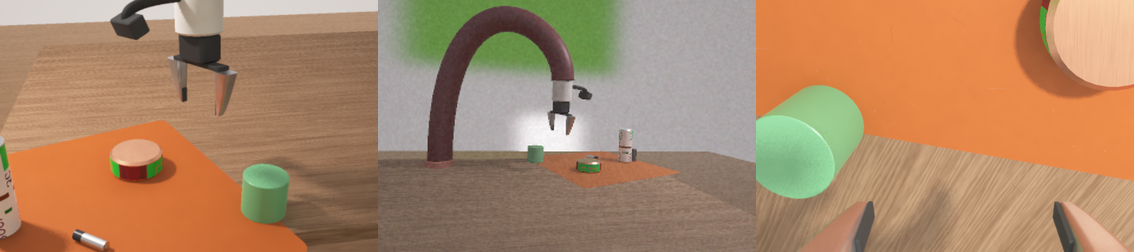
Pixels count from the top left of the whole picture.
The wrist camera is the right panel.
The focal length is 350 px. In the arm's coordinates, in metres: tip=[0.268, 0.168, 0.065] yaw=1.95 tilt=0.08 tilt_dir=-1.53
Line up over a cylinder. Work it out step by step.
Cylinder: at (807, 141)
Spot straight below the gripper: (975, 102)
Offset right in the image ~ -0.104 m
Offset up in the image ~ -0.005 m
Image right, in the arm's axes = (cos(yaw), sin(yaw)) = (cos(1.95), sin(1.95)) = (-0.370, 0.929)
Image up, in the arm's axes = (-sin(yaw), cos(yaw)) = (-0.929, -0.370)
Move = offset right * image right + offset up * image up = -0.104 * (-0.370, 0.929) + (-0.005) * (-0.929, -0.370) = (0.043, -0.095) m
Goal = tip + move = (0.268, 0.168) + (0.043, -0.095) = (0.311, 0.073) m
Length of the move = sqrt(0.043**2 + (-0.095)**2) = 0.104 m
Already lined up (within 0.02 m)? 0.104 >= 0.02, so no
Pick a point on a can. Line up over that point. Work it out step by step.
Can: at (1103, 19)
Spot straight below the gripper: (975, 102)
Offset right in the image ~ 0.074 m
Offset up in the image ~ 0.067 m
Image right, in the arm's axes = (cos(yaw), sin(yaw)) = (cos(1.95), sin(1.95)) = (-0.370, 0.929)
Image up, in the arm's axes = (-sin(yaw), cos(yaw)) = (-0.929, -0.370)
Move = offset right * image right + offset up * image up = 0.074 * (-0.370, 0.929) + 0.067 * (-0.929, -0.370) = (-0.090, 0.044) m
Goal = tip + move = (0.268, 0.168) + (-0.090, 0.044) = (0.178, 0.212) m
Length of the move = sqrt((-0.090)**2 + 0.044**2) = 0.100 m
Already lined up (within 0.02 m)? 0.100 >= 0.02, so no
